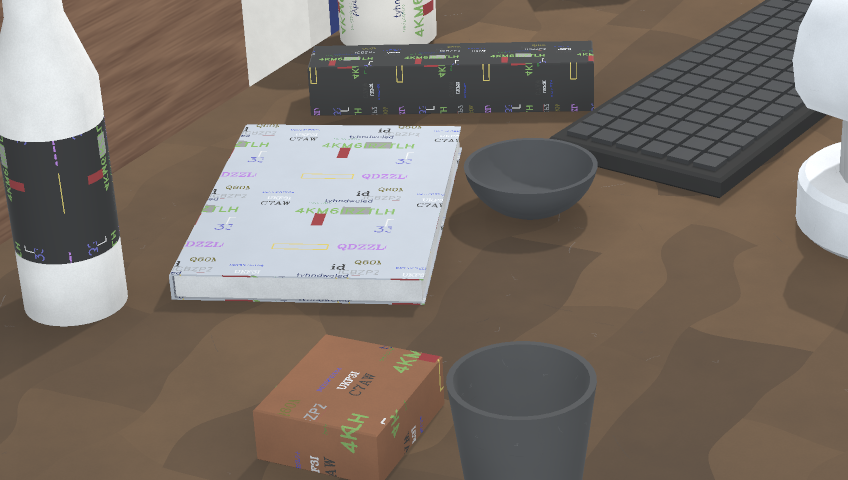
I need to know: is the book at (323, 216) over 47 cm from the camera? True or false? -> True.
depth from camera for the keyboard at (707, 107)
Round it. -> Approximately 122 cm.
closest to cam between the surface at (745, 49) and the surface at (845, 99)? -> The surface at (845, 99).
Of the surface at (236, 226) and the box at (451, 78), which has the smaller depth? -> The surface at (236, 226).
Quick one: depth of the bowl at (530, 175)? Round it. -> Approximately 116 cm.
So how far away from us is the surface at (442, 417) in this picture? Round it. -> Approximately 92 cm.
